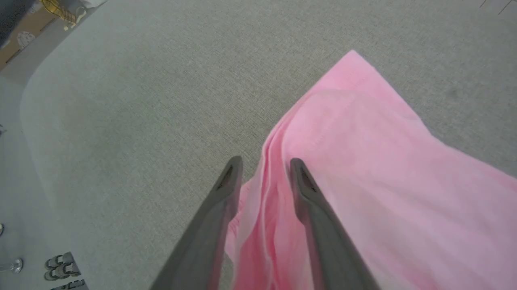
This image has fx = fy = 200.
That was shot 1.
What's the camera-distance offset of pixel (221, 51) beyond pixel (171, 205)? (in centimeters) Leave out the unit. 4.8
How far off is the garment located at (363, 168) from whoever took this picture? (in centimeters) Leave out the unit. 13.7
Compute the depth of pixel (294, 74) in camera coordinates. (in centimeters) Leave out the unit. 18.5
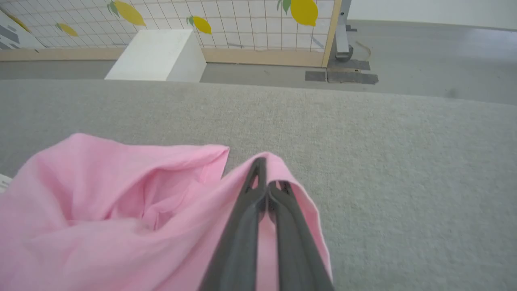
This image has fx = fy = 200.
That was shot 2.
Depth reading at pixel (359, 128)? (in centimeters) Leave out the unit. 20.1
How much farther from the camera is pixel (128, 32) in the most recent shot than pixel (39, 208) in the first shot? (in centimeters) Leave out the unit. 55.0
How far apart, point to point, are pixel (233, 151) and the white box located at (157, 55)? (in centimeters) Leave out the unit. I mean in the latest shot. 62.8
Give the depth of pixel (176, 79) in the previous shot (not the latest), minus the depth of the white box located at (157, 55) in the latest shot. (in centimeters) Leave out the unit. -43.6
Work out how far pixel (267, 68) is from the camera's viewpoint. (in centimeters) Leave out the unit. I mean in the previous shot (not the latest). 19.3
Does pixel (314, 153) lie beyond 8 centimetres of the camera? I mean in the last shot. yes
